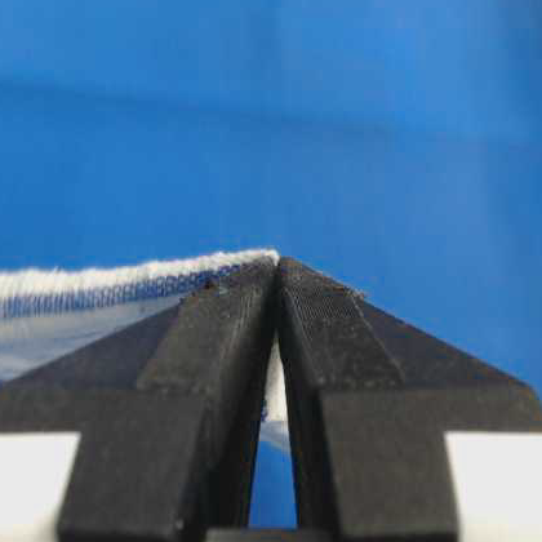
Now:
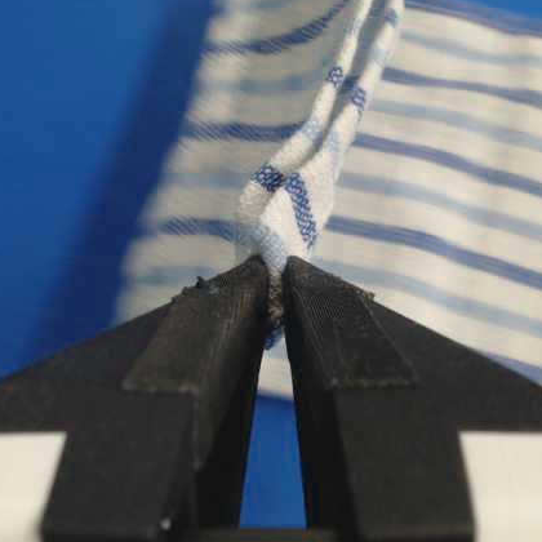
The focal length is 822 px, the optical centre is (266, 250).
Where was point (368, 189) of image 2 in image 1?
out of view
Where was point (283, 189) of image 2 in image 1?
out of view
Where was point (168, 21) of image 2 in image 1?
out of view
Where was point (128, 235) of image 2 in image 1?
out of view
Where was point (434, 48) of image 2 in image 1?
out of view
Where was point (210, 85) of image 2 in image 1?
out of view
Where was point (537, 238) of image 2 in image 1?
out of view
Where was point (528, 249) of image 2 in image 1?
out of view
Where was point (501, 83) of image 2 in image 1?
out of view
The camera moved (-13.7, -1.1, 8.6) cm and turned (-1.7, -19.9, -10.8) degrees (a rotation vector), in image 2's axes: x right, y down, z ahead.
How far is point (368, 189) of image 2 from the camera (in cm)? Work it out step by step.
Match in image 1: out of view, so can't triangulate
Depth by eye ≈ 23.7 cm
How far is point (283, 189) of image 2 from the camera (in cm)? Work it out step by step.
Match in image 1: out of view, so can't triangulate
Depth by eye ≈ 16.1 cm
